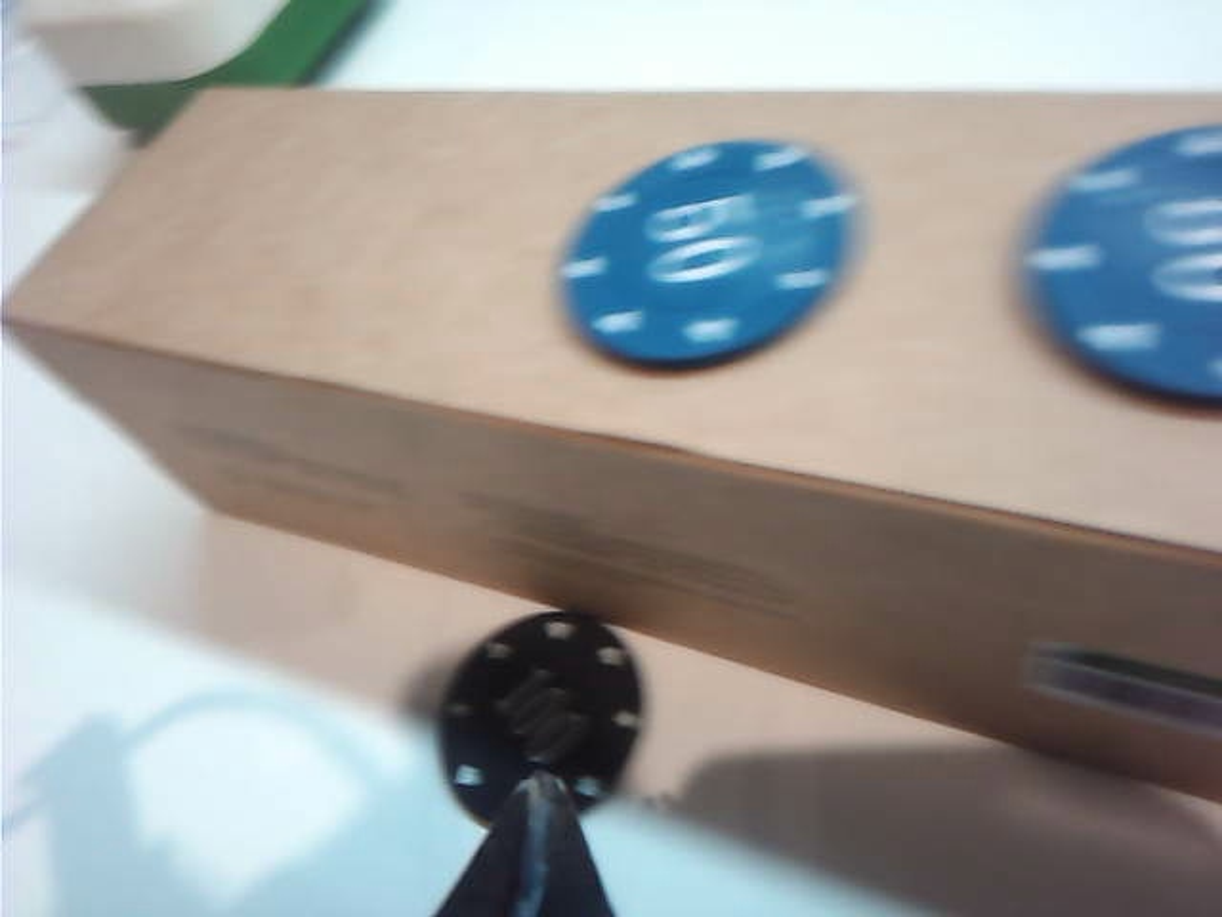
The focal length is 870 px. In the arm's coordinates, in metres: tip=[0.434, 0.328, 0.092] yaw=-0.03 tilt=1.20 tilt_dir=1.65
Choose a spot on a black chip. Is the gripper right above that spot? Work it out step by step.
Black chip: at (539, 713)
Spot straight below the gripper: (667, 890)
Error right in the image ≈ -0.023 m
Error up in the image ≈ 0.029 m
Image right, in the arm's axes = (cos(yaw), sin(yaw)) = (cos(-0.03), sin(-0.03)) = (1.000, -0.030)
Image up, in the arm's axes = (-sin(yaw), cos(yaw)) = (0.030, 1.000)
Move = error right · image right + error up · image up = -0.023 · (1.000, -0.030) + 0.029 · (0.030, 1.000) = (-0.022, 0.030) m
New position = tip + move = (0.434, 0.328) + (-0.022, 0.030) = (0.412, 0.358) m
Length of the move = √((-0.022)² + 0.030²) = 0.037 m
Lined up (within 0.02 m)? 0.037 ≥ 0.02, so no
